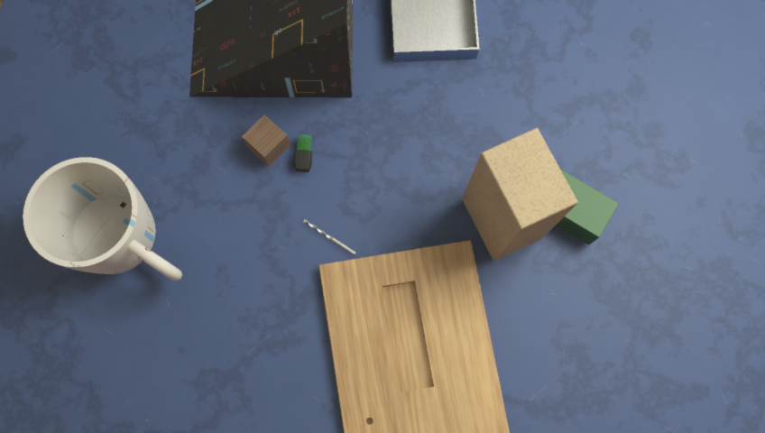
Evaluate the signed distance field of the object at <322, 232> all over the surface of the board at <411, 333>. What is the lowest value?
Approx. 0.5 centimeters
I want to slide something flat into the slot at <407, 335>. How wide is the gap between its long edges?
Approx. 2.8 centimeters
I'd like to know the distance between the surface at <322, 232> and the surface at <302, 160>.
Approx. 6.6 centimeters
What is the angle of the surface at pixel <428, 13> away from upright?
Approx. 90°
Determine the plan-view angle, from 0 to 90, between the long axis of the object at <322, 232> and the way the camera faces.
Approx. 59°
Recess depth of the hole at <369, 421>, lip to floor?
Approx. 0.5 centimeters
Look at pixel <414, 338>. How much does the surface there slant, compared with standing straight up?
Approx. 90°
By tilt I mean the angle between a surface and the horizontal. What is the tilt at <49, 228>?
Approx. 85°
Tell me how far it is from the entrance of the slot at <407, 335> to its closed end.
Approx. 0.7 centimeters
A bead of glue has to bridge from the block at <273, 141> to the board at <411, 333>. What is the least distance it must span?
Approx. 10.2 centimeters
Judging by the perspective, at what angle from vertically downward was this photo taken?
Approx. 14°
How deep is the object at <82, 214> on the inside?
Approx. 7.2 centimeters
